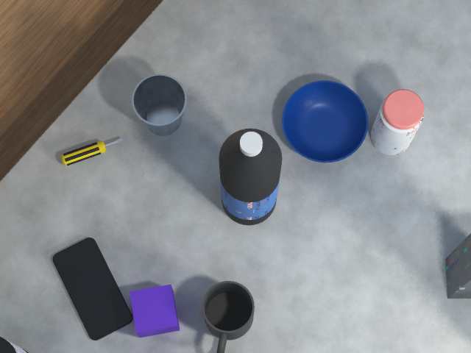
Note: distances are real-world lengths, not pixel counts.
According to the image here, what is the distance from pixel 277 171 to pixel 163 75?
29.3 cm

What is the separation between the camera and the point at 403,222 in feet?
5.68

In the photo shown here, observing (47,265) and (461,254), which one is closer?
(461,254)

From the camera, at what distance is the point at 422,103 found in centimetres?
162.8

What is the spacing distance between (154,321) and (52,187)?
288 mm

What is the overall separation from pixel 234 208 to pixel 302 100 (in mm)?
235

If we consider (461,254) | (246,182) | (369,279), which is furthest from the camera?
(369,279)

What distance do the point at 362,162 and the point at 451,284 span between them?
243mm

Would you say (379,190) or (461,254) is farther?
(379,190)

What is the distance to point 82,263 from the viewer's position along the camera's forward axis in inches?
67.17

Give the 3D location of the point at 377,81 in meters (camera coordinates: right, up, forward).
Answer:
(0.232, 0.156, 1.792)

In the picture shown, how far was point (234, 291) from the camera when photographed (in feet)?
5.53

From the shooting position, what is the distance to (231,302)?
1694mm

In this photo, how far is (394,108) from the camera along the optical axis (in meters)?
1.63

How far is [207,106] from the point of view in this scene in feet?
5.84

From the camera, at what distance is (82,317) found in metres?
1.68

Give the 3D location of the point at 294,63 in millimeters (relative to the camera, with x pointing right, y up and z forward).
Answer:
(98, 186, 1800)
